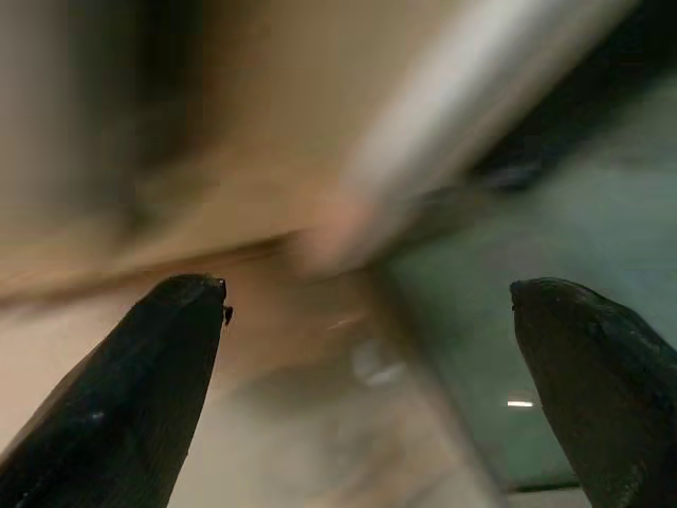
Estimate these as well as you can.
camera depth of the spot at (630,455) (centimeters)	6
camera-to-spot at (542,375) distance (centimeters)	9
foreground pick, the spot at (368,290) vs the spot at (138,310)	spot at (138,310)
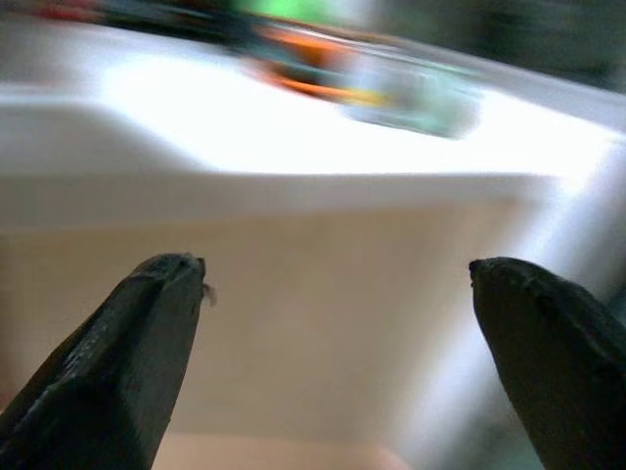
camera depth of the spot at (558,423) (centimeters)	7
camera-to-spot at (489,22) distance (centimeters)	101
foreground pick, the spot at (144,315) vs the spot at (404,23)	spot at (144,315)
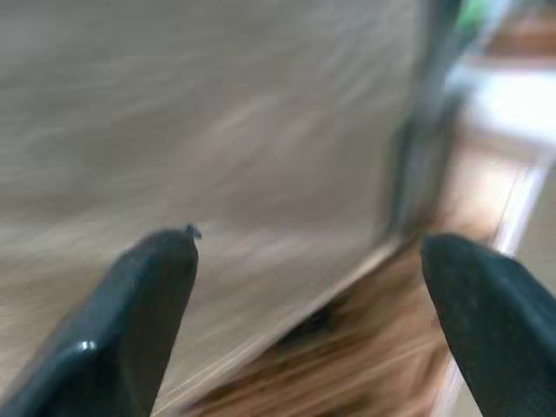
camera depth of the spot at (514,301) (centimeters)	6
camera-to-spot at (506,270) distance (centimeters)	7
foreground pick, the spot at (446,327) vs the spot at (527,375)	spot at (527,375)
